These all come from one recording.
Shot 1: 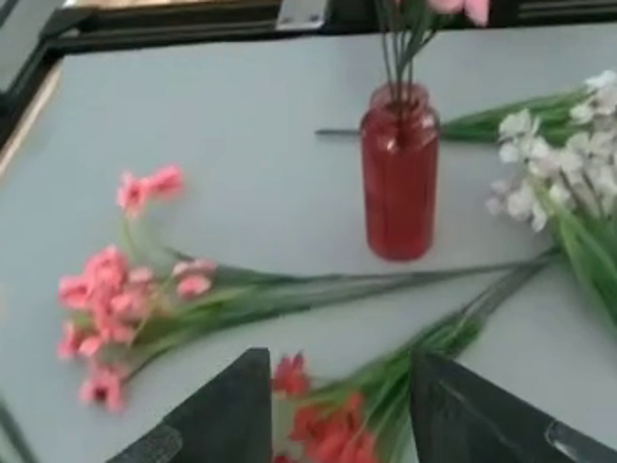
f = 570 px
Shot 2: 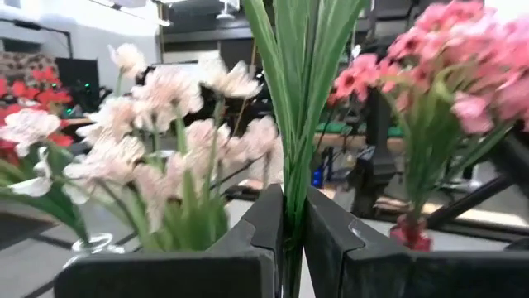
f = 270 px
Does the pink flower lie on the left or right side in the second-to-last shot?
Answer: left
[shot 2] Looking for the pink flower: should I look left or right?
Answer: right
